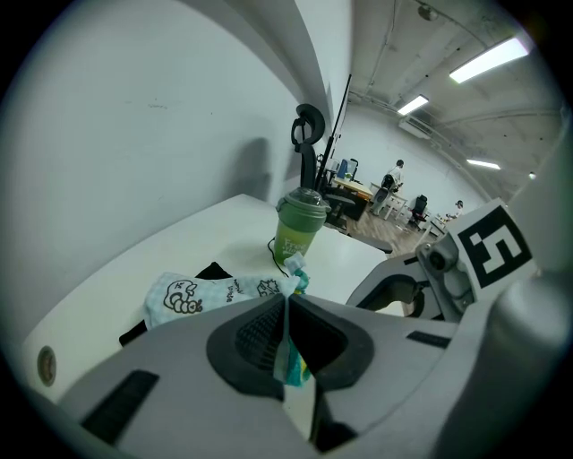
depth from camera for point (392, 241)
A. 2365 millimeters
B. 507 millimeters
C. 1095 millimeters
A. 2365 millimeters
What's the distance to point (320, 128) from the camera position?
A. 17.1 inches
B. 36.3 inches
A. 17.1 inches
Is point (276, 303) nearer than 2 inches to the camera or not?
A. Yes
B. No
B. No
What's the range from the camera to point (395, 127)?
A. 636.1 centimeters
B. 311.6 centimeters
B. 311.6 centimeters
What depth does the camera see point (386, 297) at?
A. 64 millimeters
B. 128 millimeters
B. 128 millimeters
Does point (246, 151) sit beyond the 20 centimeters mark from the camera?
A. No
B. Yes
B. Yes
